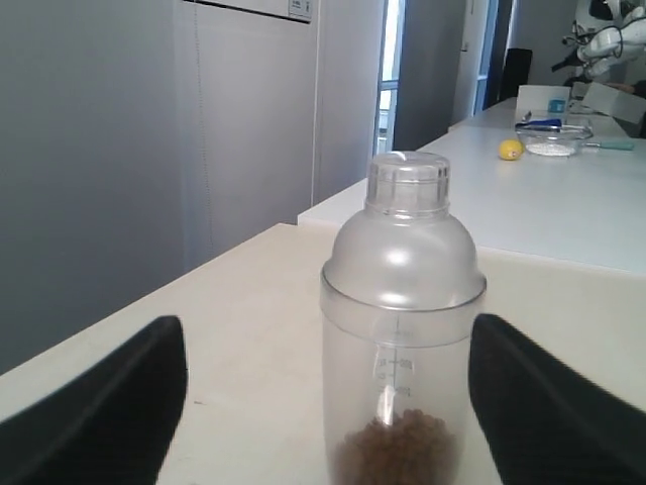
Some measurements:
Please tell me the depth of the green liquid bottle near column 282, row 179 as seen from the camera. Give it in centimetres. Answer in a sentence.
This photo doesn't show any green liquid bottle.
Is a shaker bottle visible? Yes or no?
Yes.
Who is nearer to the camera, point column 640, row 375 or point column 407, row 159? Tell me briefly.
Closer: point column 407, row 159
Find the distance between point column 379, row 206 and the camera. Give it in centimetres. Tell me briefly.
About 24.4 centimetres.
